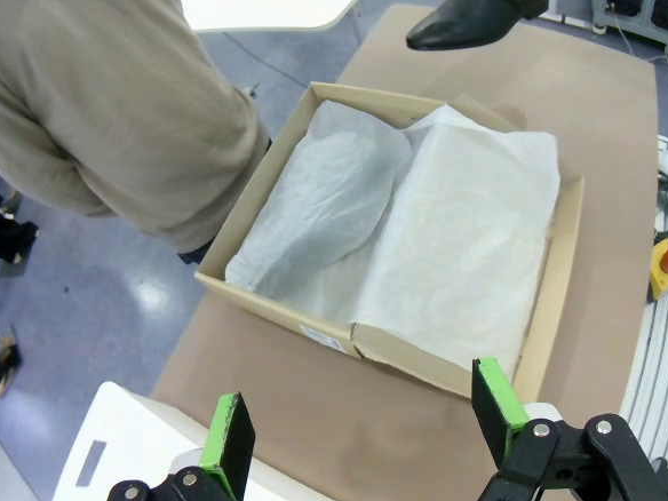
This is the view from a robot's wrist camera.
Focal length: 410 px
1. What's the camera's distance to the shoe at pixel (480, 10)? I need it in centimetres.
approximately 47 cm
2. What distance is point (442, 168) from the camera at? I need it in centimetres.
approximately 48 cm
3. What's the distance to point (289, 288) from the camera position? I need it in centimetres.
approximately 57 cm
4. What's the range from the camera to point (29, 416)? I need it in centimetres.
approximately 172 cm
